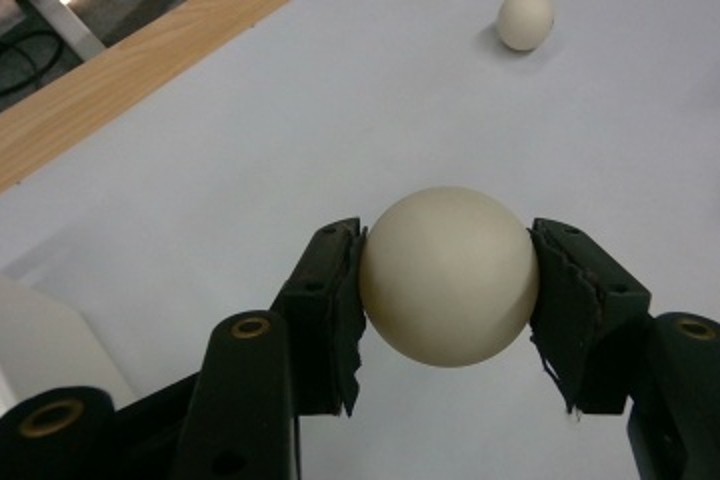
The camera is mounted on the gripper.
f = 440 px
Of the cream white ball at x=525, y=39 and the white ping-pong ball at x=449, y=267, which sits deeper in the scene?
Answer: cream white ball
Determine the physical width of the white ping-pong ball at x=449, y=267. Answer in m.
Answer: 0.033
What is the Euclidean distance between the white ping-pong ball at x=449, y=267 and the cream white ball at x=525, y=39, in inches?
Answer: 11.3
